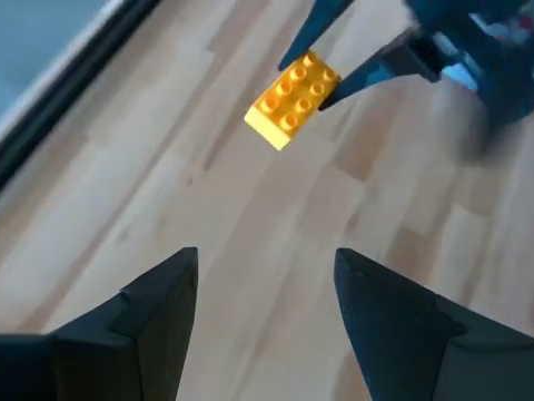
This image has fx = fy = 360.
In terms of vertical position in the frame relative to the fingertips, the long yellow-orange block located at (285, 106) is further up.
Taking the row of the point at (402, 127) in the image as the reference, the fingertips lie below it.
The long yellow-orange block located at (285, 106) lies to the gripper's right.
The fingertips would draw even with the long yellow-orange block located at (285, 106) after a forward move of 12 cm.
